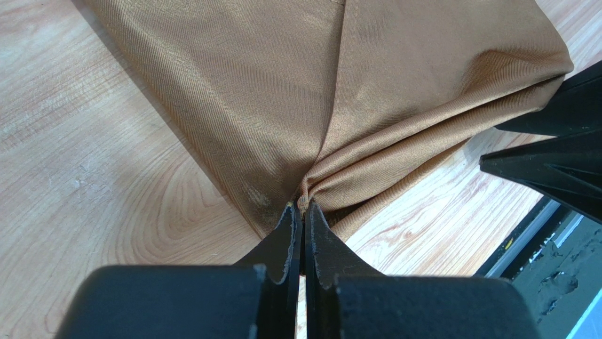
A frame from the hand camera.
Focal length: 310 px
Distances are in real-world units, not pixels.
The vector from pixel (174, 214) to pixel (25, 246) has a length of 2.1 in.
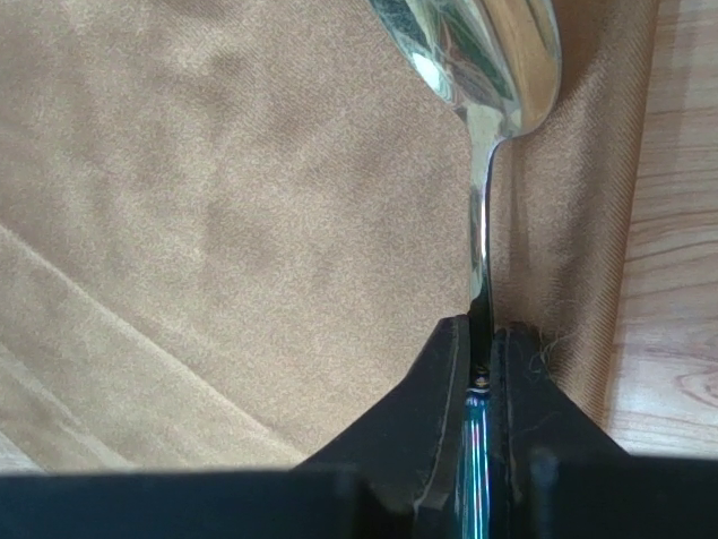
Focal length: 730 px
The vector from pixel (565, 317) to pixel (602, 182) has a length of 1.2 in.
